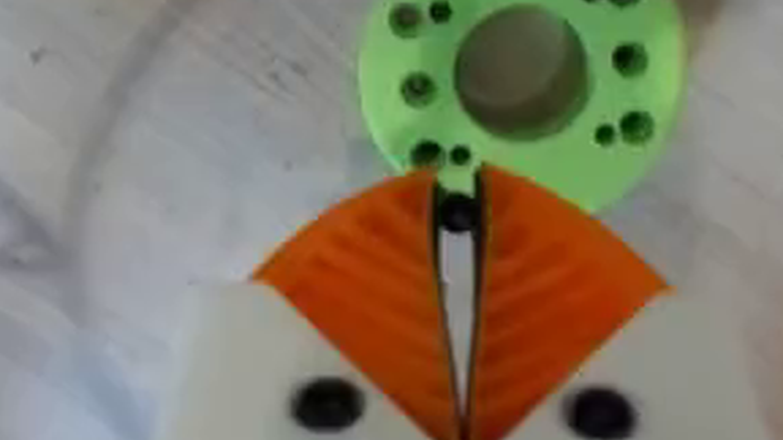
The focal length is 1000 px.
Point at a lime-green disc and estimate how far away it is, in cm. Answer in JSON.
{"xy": [526, 42], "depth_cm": 28.4}
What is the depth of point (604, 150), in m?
0.274
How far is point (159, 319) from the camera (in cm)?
29.9
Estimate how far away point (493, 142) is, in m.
0.272
